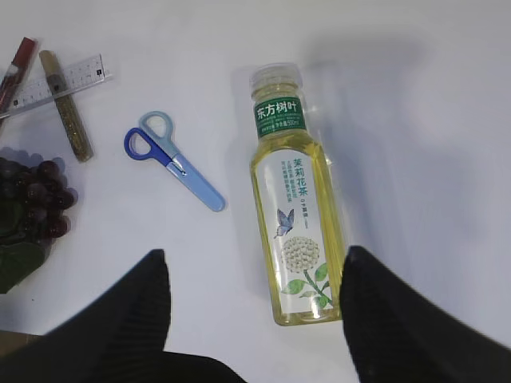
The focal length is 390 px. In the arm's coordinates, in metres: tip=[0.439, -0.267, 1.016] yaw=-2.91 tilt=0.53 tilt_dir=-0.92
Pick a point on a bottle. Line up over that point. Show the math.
Bottle: pixel (291, 183)
Spot straight below the gripper: (302, 224)
Error right in the picture ≈ -0.008 m
Error up in the picture ≈ 0.031 m
Picture right, in the arm's axes = (cos(yaw), sin(yaw)) = (cos(-2.91), sin(-2.91)) = (-0.973, -0.230)
Picture up, in the arm's axes = (-sin(yaw), cos(yaw)) = (0.230, -0.973)
Move = error right × picture right + error up × picture up = -0.008 × (-0.973, -0.230) + 0.031 × (0.230, -0.973) = (0.015, -0.028) m
Target = tip + move = (0.439, -0.267) + (0.015, -0.028) = (0.454, -0.295) m
Length of the move = √(0.015² + (-0.028)²) = 0.032 m
Lined up already (within 0.02 m)? 0.032 ≥ 0.02, so no
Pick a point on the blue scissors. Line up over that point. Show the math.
Blue scissors: pixel (164, 151)
Spot straight below the gripper: (302, 224)
Error right in the picture ≈ -0.139 m
Error up in the picture ≈ 0.066 m
Picture right, in the arm's axes = (cos(yaw), sin(yaw)) = (cos(-2.91), sin(-2.91)) = (-0.973, -0.230)
Picture up, in the arm's axes = (-sin(yaw), cos(yaw)) = (0.230, -0.973)
Move = error right × picture right + error up × picture up = -0.139 × (-0.973, -0.230) + 0.066 × (0.230, -0.973) = (0.150, -0.032) m
Target = tip + move = (0.439, -0.267) + (0.150, -0.032) = (0.589, -0.299) m
Length of the move = √(0.150² + (-0.032)²) = 0.153 m
Lined up already (within 0.02 m)? 0.153 ≥ 0.02, so no
